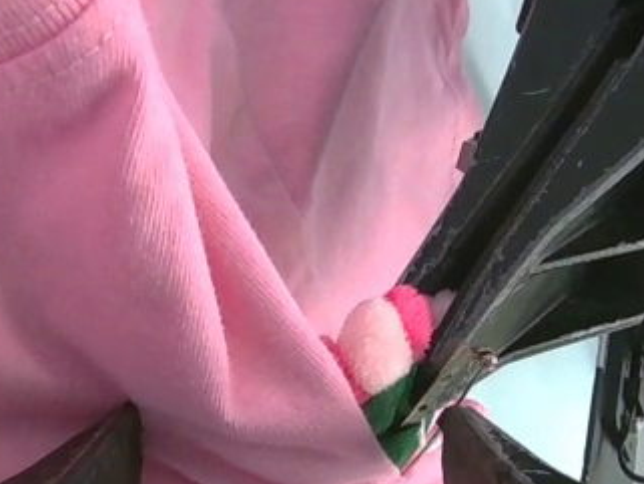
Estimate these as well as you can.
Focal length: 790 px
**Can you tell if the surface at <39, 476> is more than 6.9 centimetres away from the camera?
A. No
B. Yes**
B

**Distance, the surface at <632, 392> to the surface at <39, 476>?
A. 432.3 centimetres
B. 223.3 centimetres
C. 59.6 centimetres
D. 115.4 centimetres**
C

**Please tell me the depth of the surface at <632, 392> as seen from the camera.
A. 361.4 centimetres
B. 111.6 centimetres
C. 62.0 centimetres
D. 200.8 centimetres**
C

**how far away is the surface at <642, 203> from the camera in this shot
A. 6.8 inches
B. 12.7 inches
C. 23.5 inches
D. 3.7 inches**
A

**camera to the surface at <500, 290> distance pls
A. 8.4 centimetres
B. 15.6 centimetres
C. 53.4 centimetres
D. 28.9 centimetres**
B

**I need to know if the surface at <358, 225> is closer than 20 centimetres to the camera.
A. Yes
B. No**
B

